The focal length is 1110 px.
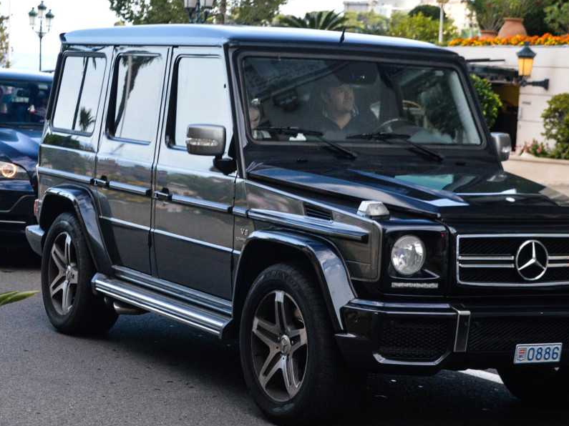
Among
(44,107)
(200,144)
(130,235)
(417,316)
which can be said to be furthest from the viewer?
(44,107)

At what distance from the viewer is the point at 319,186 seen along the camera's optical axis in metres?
5.50

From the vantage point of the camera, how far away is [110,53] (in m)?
7.66

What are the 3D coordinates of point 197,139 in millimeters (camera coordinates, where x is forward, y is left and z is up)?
(5970, 467, 393)

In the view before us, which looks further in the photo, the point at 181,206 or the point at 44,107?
the point at 44,107

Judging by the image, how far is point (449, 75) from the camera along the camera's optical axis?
6803mm

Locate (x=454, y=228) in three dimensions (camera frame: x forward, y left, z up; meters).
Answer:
(5.03, -0.77, -0.07)

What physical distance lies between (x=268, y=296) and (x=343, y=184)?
2.22 ft

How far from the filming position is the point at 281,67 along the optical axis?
21.0 ft

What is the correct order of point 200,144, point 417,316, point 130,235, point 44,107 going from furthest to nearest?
point 44,107, point 130,235, point 200,144, point 417,316

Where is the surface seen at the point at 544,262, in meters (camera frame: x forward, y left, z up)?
(5.20, -1.22, -0.23)

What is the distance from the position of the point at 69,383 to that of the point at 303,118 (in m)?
2.03

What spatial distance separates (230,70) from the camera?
6.29 metres

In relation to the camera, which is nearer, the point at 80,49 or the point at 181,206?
the point at 181,206

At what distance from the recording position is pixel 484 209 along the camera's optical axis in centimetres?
514

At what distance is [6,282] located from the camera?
1011 cm

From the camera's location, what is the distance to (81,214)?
7.56m

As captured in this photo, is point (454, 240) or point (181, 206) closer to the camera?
point (454, 240)

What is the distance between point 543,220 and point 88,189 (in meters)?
3.52

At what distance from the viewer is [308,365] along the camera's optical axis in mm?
5233

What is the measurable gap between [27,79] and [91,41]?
4232 millimetres

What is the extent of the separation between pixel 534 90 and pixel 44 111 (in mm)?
15310

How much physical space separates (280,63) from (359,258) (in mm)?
1767
